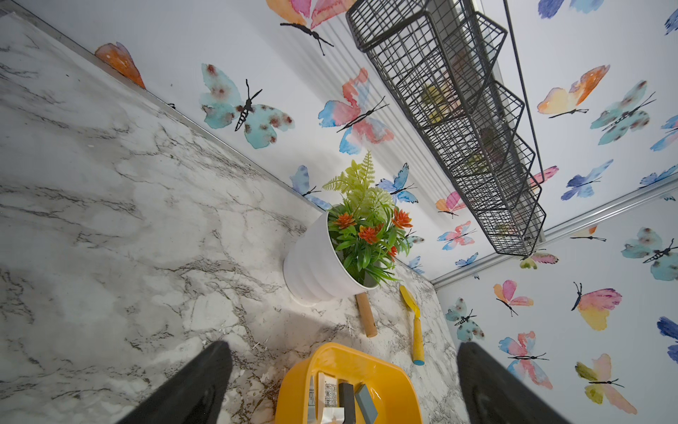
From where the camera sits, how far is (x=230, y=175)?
38.9 cm

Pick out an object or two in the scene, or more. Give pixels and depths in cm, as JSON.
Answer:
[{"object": "potted plant", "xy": [352, 235], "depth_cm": 33.0}]

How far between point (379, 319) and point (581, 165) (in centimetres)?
63.8

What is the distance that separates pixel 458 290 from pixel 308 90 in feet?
2.924

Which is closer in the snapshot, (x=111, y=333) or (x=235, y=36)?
(x=111, y=333)

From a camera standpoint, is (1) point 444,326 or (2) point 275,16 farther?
(1) point 444,326

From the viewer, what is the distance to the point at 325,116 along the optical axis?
1.426ft

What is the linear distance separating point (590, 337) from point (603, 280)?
16.4 cm

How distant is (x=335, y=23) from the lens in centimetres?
33.8

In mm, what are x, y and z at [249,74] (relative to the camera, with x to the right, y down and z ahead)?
(-145, -207, 370)

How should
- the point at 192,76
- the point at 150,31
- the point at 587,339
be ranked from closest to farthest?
1. the point at 150,31
2. the point at 192,76
3. the point at 587,339

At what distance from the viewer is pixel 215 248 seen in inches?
12.15

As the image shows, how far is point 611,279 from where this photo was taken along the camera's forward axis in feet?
2.281

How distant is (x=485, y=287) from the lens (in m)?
0.896

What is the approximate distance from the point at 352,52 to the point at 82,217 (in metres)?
0.379

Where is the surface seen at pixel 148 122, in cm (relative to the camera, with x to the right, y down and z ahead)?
(-26.2, -11.8, 32.0)

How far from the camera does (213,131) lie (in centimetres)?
42.6

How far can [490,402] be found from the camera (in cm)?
7.2
